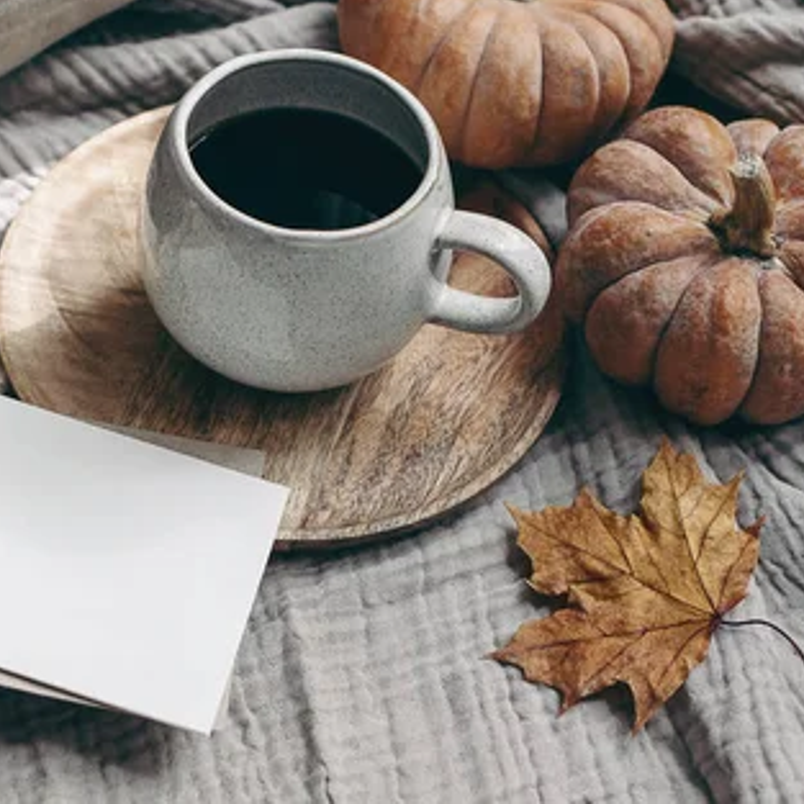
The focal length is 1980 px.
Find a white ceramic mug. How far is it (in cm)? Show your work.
Position in the image: (312, 270)
Endpoints: (147, 199), (543, 301)
Size in pixels = √((543 − 147)² + (301 − 199)²) = 409 px
Real size ≈ 13.4 cm
Depth = focal length × real size ÷ size in pixels = 1980 × 13.4 ÷ 409 = 64.9 cm
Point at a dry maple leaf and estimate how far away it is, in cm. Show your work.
Position in the image: (635, 586)
Endpoints: (530, 679), (741, 479)
Size in pixels = √((741 − 530)² + (679 − 479)²) = 291 px
Real size ≈ 10.0 cm
Depth = focal length × real size ÷ size in pixels = 1980 × 10.0 ÷ 291 = 68.0 cm
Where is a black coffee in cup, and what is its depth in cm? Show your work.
Position in the image: (306, 168)
Endpoints: (191, 152), (419, 183)
Size in pixels = √((419 − 191)² + (183 − 152)²) = 230 px
Real size ≈ 7.9 cm
Depth = focal length × real size ÷ size in pixels = 1980 × 7.9 ÷ 230 = 68.0 cm
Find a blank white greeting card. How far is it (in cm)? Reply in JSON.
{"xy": [32, 545], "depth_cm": 65.8}
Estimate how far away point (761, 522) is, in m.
0.699
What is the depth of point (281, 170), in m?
0.679
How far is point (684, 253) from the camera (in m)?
0.713
